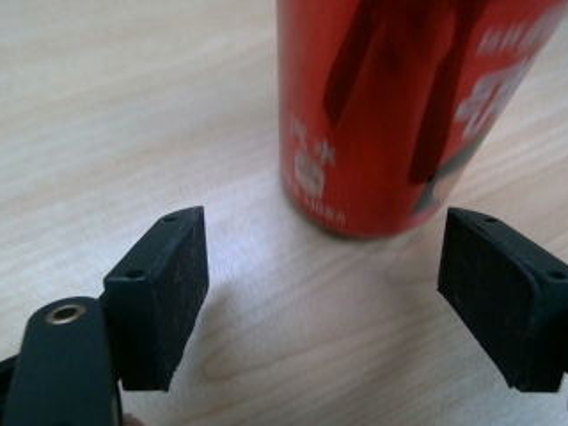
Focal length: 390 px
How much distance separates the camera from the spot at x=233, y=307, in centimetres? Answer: That's 14.4cm.
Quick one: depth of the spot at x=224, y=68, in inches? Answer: It's roughly 8.4in from the lens.
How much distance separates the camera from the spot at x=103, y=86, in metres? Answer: That's 0.196m.
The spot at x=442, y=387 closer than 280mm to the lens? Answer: Yes.
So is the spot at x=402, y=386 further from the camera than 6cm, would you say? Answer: Yes.
